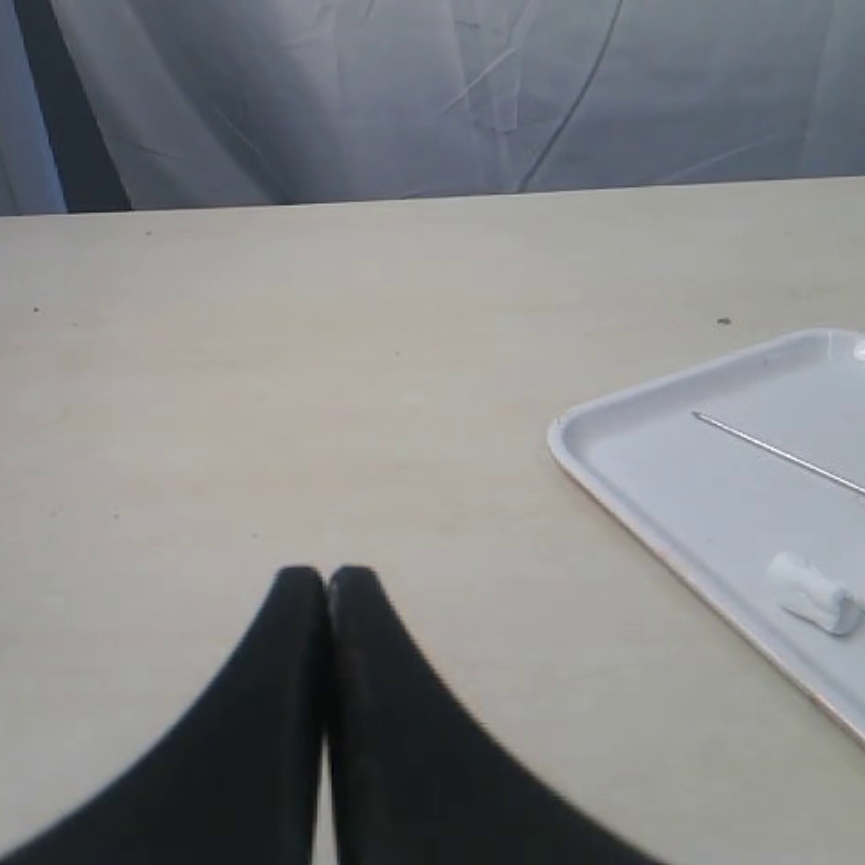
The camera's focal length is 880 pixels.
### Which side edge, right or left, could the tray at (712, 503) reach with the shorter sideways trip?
right

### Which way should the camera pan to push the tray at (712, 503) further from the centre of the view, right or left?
left

